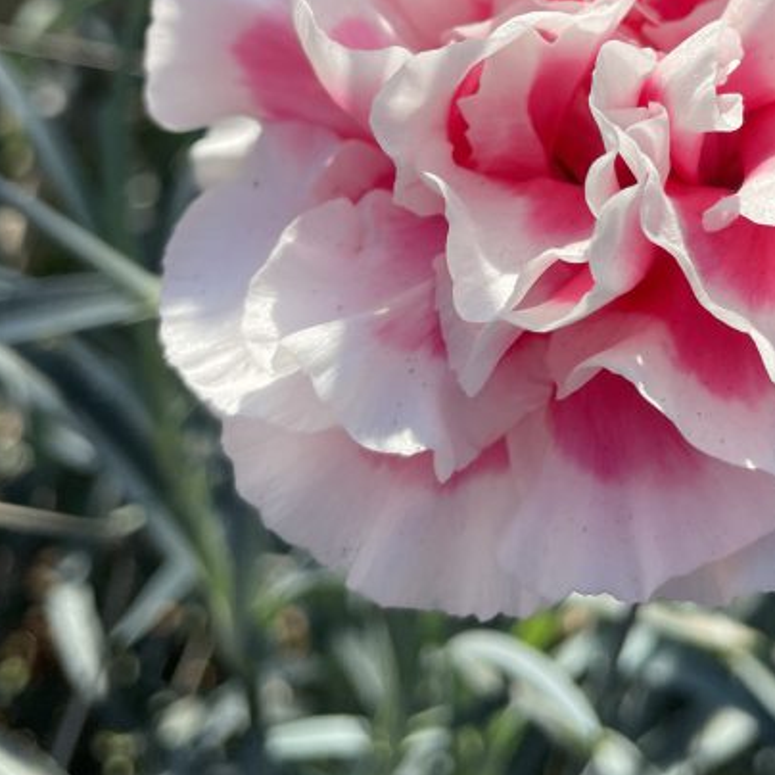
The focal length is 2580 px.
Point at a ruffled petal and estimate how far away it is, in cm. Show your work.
Location: (388, 518)
Edge pixels: (227, 447), (549, 597)
Size in pixels = sqrt((549 - 227)^2 + (597 - 447)^2) = 355 px
Actual size: about 2.3 cm
Distance from the camera = focal length * actual size / size in pixels = 2580 * 2.3 / 355 = 16.7 cm
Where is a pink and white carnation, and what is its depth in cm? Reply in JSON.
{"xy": [609, 181], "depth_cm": 16.7}
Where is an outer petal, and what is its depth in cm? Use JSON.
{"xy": [728, 388], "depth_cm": 16.6}
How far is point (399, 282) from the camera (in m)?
0.170
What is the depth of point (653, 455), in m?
0.168
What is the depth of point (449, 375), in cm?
16.6
